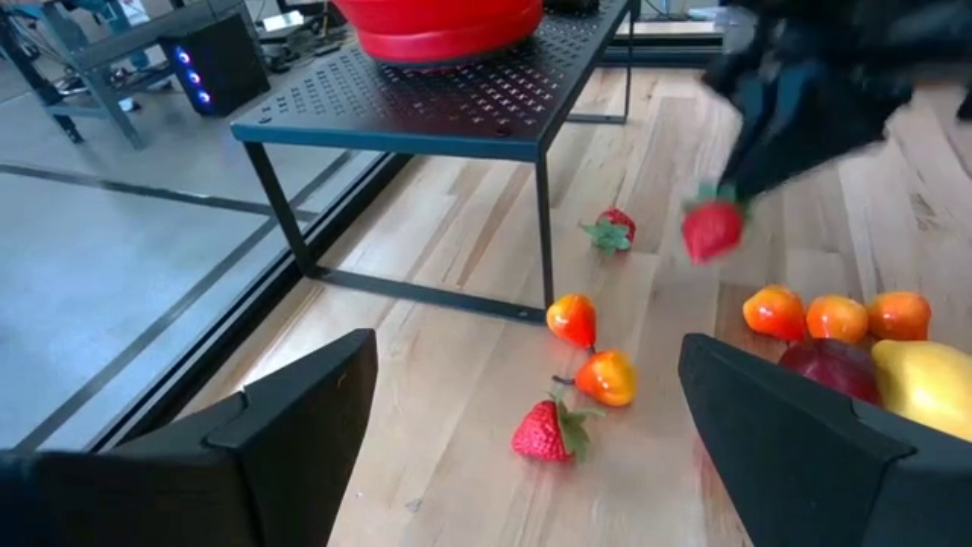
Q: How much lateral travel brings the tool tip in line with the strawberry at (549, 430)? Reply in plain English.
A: The lateral shift required before the jaws line up with the strawberry at (549, 430) is 2.0 cm right.
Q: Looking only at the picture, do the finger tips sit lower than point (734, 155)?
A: Yep.
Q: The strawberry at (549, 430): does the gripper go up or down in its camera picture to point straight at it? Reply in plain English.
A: In image space, the end effector points at the strawberry at (549, 430) after moving down.
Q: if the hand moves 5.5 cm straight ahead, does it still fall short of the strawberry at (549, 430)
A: Yep.
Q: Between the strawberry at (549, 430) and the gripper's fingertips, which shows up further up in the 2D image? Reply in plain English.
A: In the 2D image, the gripper's fingertips appear further up.
